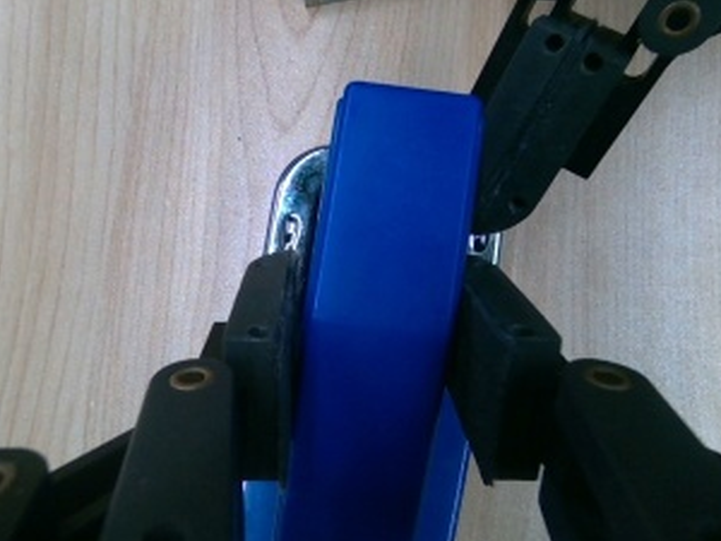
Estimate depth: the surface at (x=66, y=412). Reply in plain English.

It's about 5.1 inches away.

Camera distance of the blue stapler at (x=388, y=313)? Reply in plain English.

Approximately 2.9 inches.

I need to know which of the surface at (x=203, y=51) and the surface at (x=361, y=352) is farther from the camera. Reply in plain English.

Looks like the surface at (x=203, y=51).

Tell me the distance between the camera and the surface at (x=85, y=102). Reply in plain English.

It's 5.6 inches away.

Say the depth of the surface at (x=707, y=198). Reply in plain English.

It's 5.5 inches away.

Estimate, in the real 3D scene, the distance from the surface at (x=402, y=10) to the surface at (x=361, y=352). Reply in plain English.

~4.4 inches

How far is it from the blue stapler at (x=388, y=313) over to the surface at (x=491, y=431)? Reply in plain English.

They're about 0.8 inches apart.

